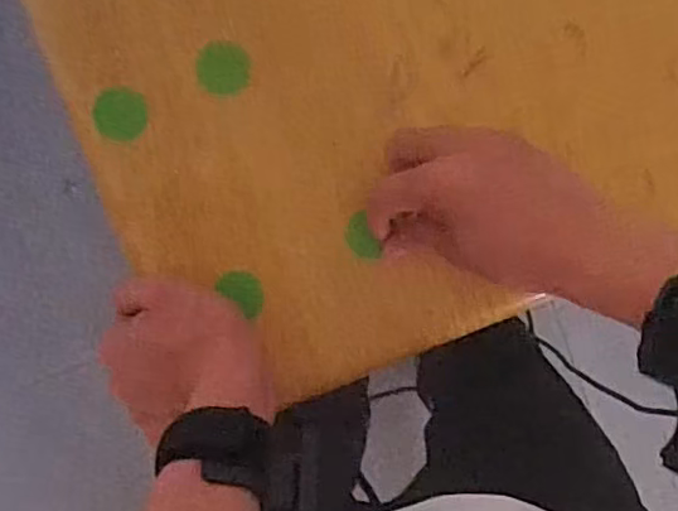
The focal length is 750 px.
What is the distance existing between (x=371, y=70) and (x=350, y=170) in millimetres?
58

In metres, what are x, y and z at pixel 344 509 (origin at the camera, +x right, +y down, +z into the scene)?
(0.004, 0.196, 0.576)

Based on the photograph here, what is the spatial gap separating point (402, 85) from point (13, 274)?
964 mm

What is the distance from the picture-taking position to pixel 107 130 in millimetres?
404

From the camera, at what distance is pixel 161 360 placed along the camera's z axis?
0.387 meters

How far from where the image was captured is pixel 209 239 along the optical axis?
0.416 metres

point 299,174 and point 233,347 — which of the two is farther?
point 299,174

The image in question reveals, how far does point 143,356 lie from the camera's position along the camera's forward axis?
1.297 feet

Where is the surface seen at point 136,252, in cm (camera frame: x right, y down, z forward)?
(-11.2, -0.1, 41.1)

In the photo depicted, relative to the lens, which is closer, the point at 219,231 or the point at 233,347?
the point at 233,347

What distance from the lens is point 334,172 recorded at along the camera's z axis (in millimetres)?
420

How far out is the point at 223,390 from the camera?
35.6cm

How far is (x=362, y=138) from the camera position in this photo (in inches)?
16.62

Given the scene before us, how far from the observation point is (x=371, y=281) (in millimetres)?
428

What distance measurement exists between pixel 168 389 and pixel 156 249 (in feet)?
0.255

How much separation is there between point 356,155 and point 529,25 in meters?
0.126

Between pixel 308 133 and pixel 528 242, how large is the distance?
142mm

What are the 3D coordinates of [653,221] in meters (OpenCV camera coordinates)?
(0.185, -0.020, 0.440)

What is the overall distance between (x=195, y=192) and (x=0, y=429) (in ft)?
3.287

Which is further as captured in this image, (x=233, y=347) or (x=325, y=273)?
(x=325, y=273)

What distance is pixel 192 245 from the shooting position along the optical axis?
1.360 feet
